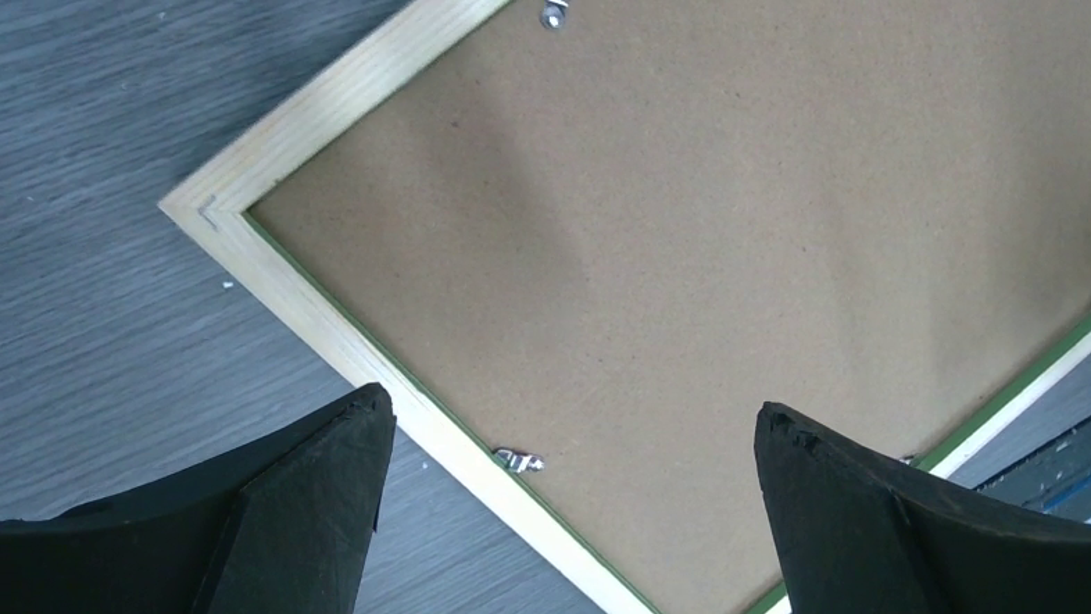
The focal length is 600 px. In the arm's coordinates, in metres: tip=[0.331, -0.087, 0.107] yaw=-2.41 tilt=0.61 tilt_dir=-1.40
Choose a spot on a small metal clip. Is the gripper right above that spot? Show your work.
Small metal clip: pixel (517, 461)
Spot straight below the gripper: (497, 304)
Gap right in the image ≈ 0.004 m
Gap up in the image ≈ -0.068 m
Image right, in the arm's axes = (cos(yaw), sin(yaw)) = (cos(-2.41), sin(-2.41)) = (-0.744, -0.668)
Image up, in the arm's axes = (-sin(yaw), cos(yaw)) = (0.668, -0.744)
Move = gap right * image right + gap up * image up = 0.004 * (-0.744, -0.668) + (-0.068) * (0.668, -0.744) = (-0.048, 0.048) m
Goal = tip + move = (0.331, -0.087) + (-0.048, 0.048) = (0.283, -0.039) m
Length of the move = sqrt((-0.048)^2 + 0.048^2) = 0.068 m
Lined up (within 0.02 m)? 0.068 >= 0.02, so no
